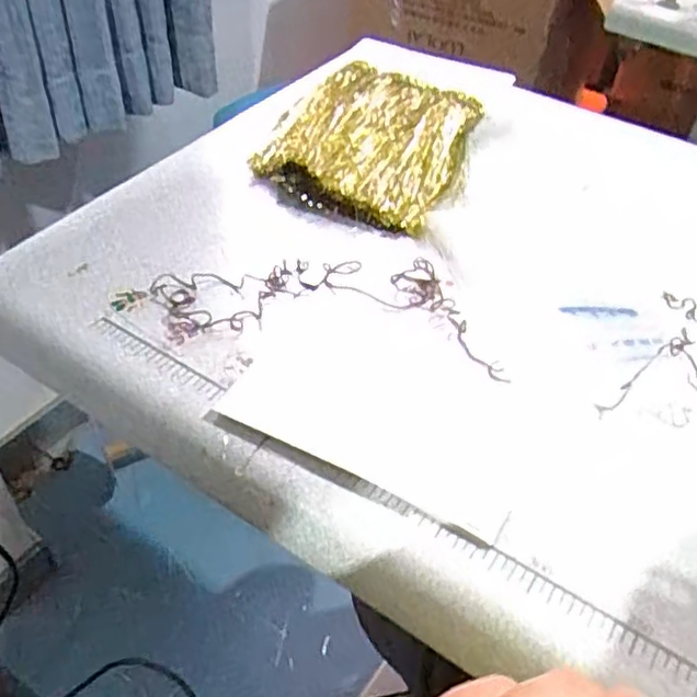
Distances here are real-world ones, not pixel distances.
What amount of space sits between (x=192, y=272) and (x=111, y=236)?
0.277 feet

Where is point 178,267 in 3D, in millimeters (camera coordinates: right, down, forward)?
(-120, -57, 487)

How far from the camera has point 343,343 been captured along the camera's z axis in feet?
1.442

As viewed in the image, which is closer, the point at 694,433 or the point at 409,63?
the point at 694,433

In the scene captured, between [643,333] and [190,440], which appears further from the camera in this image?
[643,333]

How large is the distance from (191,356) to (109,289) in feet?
0.300

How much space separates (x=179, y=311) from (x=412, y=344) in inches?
6.14

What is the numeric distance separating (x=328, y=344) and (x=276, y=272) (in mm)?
78

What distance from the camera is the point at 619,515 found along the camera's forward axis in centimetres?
36.4

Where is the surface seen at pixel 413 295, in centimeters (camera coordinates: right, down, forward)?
(4.4, -3.6, 46.7)

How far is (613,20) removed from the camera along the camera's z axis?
952 mm

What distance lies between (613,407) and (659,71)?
4.843 ft

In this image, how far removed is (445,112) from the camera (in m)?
0.609

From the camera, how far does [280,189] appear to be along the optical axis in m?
0.561

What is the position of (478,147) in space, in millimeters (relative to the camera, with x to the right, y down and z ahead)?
(116, -179, 618)

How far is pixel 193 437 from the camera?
0.396m

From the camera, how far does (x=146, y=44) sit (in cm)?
88.7

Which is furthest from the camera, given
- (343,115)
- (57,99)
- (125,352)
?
(57,99)

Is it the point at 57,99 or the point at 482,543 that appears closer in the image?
the point at 482,543

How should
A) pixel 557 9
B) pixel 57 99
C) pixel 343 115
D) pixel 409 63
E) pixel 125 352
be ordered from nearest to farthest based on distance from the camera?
pixel 125 352 < pixel 343 115 < pixel 409 63 < pixel 57 99 < pixel 557 9

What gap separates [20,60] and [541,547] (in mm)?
798

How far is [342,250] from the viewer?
1.663 feet

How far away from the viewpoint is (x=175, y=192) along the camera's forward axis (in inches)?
22.15
